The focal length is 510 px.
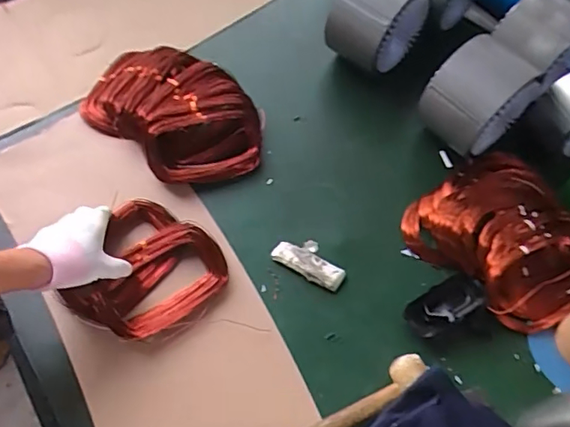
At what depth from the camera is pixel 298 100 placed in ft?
3.727

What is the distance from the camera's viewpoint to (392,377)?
24.91 inches

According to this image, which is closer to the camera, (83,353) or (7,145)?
(83,353)

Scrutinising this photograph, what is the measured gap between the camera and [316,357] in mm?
674

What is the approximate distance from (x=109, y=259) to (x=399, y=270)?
39.4 centimetres

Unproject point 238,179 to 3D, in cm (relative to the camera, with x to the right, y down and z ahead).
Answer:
(-7.2, -5.3, 79.8)

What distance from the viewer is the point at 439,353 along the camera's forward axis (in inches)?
26.43

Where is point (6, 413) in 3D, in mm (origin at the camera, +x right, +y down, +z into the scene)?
(-663, 478, 1223)

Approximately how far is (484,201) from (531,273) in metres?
0.122

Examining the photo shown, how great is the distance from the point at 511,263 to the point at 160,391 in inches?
19.87

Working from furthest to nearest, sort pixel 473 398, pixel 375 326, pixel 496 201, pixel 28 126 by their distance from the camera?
pixel 28 126 → pixel 496 201 → pixel 375 326 → pixel 473 398

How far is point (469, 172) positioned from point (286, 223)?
301 mm

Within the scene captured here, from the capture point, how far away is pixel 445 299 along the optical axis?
69.7 centimetres

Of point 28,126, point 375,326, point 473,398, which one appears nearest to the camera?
point 473,398

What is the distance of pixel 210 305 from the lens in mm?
694

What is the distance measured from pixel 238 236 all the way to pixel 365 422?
0.998 feet

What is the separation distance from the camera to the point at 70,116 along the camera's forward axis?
848 mm

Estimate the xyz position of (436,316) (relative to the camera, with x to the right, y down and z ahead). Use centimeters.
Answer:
(20.2, 13.8, 68.7)

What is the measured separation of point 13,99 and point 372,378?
74.9 cm

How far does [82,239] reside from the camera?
623 millimetres

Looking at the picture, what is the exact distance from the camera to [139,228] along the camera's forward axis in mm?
736

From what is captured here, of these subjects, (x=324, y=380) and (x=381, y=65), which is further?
(x=381, y=65)

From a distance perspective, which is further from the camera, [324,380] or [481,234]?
[481,234]
